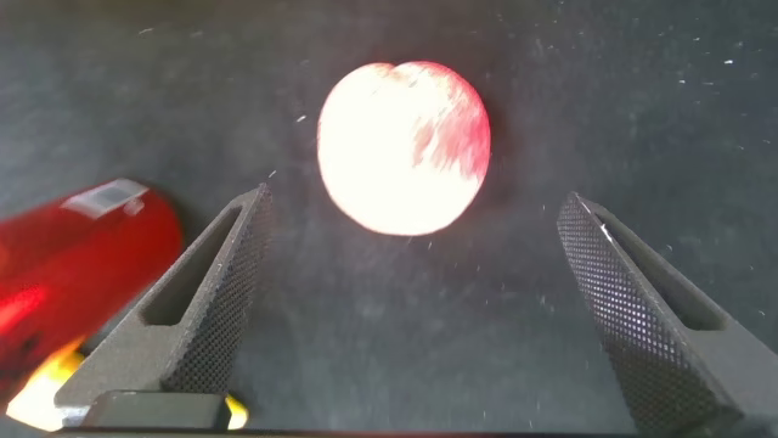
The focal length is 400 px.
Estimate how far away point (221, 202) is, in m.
0.209
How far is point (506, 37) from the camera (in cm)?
17.3
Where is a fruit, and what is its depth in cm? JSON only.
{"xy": [404, 121], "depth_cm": 12.9}
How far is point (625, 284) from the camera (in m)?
0.093
